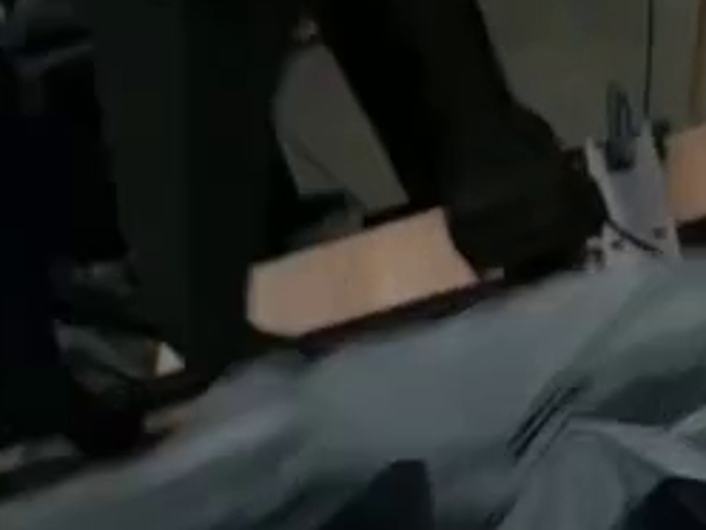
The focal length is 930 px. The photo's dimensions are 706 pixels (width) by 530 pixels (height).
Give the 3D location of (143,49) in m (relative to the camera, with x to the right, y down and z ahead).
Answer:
(-0.022, -0.023, 0.104)

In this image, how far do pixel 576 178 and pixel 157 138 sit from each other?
0.452 meters

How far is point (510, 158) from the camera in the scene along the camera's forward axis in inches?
20.20

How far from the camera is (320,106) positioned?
2430 mm

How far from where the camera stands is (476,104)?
509mm

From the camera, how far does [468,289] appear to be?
0.687 m

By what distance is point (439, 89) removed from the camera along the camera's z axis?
0.506m

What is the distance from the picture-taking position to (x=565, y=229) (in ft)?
1.742

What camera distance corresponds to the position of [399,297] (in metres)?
0.723

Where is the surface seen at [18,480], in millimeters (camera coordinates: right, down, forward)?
(-272, 177, 773)

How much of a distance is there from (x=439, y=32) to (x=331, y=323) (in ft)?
0.963

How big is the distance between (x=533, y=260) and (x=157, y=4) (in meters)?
0.486

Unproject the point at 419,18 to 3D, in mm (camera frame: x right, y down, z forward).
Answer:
(36, -126, 488)

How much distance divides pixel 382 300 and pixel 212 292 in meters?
0.625

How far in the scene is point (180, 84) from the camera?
0.339 ft

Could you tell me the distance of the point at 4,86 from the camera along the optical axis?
0.148 metres

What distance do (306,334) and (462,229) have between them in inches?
8.99
